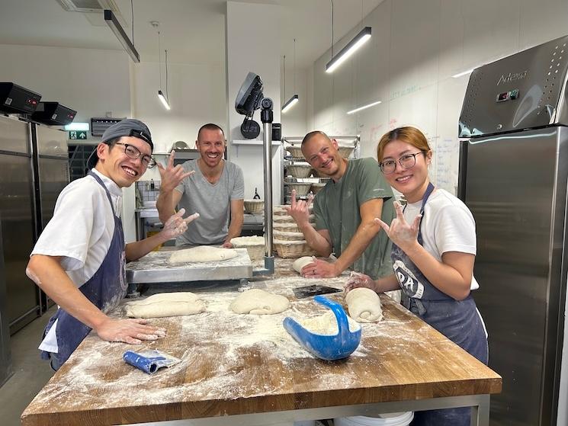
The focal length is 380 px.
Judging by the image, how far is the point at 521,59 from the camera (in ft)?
6.87

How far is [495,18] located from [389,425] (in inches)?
119

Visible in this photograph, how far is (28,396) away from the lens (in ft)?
8.89

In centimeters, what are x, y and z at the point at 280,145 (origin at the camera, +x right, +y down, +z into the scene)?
(-4, -83, 471)

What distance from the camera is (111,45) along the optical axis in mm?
6316

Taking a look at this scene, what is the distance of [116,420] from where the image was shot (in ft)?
2.92

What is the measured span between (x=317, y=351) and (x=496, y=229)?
1606 mm

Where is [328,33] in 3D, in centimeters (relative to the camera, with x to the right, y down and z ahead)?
(70, -283, 601)

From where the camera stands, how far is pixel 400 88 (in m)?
4.38

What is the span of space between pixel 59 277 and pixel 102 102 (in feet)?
20.5

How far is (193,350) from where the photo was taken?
1176 mm

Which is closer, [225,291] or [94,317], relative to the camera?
[94,317]

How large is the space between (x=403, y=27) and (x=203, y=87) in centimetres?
437

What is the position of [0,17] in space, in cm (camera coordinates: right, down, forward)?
(-378, -260, 507)

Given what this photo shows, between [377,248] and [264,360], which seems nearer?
[264,360]

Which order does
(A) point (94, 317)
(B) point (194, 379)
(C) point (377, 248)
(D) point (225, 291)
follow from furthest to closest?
(C) point (377, 248) > (D) point (225, 291) > (A) point (94, 317) > (B) point (194, 379)

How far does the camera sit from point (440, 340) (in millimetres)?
1245

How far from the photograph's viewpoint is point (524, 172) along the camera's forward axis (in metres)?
2.02

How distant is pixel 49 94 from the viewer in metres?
6.40

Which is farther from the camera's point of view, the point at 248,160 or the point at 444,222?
the point at 248,160

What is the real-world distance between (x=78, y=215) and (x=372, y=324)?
1090 mm

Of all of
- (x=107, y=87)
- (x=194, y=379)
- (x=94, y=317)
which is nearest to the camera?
(x=194, y=379)

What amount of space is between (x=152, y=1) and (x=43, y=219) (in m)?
2.90
